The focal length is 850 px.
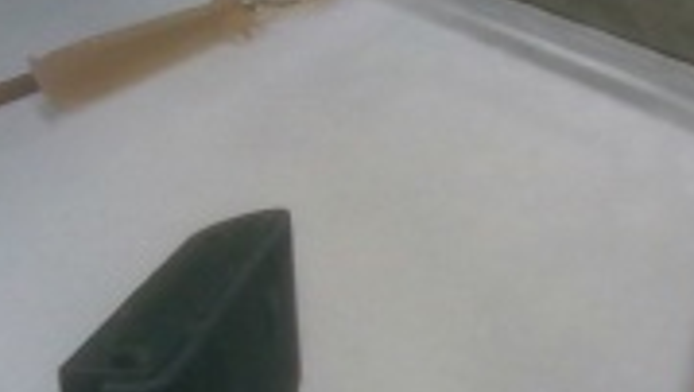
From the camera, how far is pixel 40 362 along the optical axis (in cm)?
23.9

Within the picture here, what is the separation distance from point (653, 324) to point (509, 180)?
0.064 meters

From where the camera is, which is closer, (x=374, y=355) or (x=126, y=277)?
(x=374, y=355)

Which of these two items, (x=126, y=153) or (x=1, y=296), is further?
(x=126, y=153)

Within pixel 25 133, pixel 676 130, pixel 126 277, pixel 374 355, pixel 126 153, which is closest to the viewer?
pixel 374 355

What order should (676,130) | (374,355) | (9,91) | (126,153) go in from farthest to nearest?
(9,91) > (126,153) > (676,130) > (374,355)

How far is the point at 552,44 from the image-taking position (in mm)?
276

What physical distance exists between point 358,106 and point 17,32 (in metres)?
0.175

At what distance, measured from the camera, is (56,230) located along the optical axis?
27.8cm

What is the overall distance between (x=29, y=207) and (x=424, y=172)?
0.427 feet

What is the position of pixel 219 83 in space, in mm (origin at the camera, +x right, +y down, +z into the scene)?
(-44, -40, 314)

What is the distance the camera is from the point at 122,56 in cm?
33.1

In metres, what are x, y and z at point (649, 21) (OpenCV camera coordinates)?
(0.093, -0.054, 0.249)

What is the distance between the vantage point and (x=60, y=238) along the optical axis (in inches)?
10.80

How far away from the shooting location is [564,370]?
0.188 m

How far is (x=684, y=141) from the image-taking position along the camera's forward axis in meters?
0.227

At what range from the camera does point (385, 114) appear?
27.4 cm

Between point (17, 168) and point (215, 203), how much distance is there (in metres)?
0.083

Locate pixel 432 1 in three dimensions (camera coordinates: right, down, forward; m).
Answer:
(0.032, -0.072, 0.314)

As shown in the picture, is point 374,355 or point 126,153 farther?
point 126,153

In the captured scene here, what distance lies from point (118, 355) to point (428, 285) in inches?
6.04

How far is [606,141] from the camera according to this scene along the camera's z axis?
0.237m
